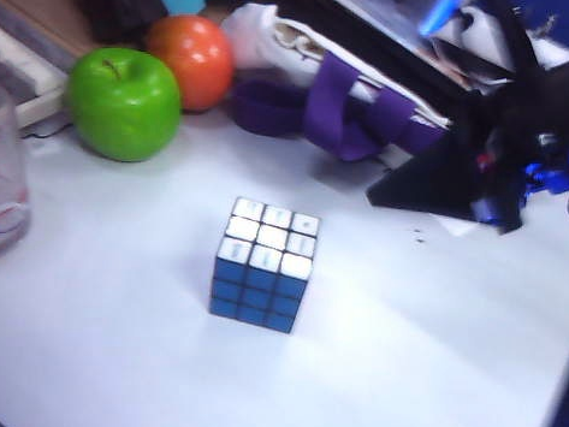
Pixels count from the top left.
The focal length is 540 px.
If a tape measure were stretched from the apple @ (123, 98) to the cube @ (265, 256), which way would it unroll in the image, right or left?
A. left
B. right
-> B. right
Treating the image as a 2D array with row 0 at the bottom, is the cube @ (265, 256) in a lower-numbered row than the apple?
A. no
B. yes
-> B. yes
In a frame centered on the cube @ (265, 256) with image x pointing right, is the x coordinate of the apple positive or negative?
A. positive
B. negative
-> B. negative
